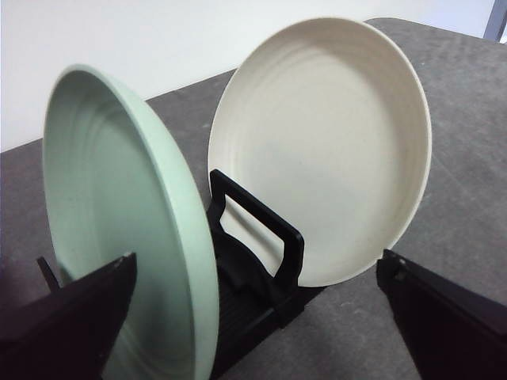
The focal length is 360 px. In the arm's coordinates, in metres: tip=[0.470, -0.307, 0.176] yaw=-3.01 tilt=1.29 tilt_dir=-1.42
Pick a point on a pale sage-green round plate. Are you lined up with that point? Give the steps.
Pale sage-green round plate: at (120, 229)
Going straight down, the gripper lands: below the picture
Offset right in the picture: about -0.088 m
Offset up in the picture: about 0.071 m
Picture right, in the arm's axes = (cos(yaw), sin(yaw)) = (cos(-3.01), sin(-3.01)) = (-0.991, -0.131)
Picture up, in the arm's axes = (-sin(yaw), cos(yaw)) = (0.131, -0.991)
Move = offset right * picture right + offset up * picture up = -0.088 * (-0.991, -0.131) + 0.071 * (0.131, -0.991) = (0.097, -0.059) m
New position = tip + move = (0.470, -0.307) + (0.097, -0.059) = (0.567, -0.366) m
Length of the move = sqrt(0.097^2 + (-0.059)^2) = 0.114 m
Lined up (within 0.02 m)? 0.114 >= 0.02, so no
